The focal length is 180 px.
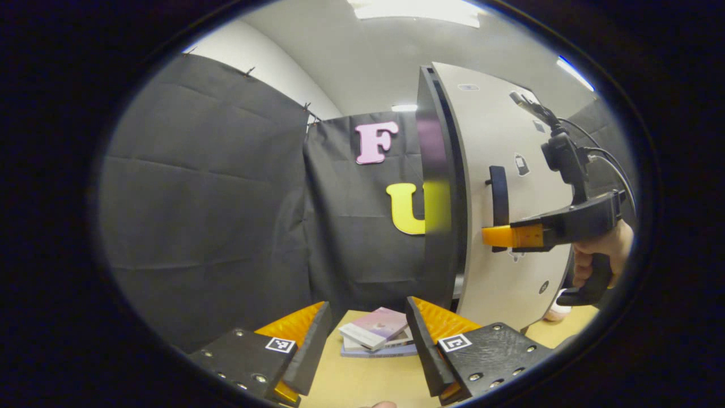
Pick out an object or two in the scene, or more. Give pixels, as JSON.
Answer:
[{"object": "books", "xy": [376, 334]}]

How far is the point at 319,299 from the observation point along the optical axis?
1.909 feet
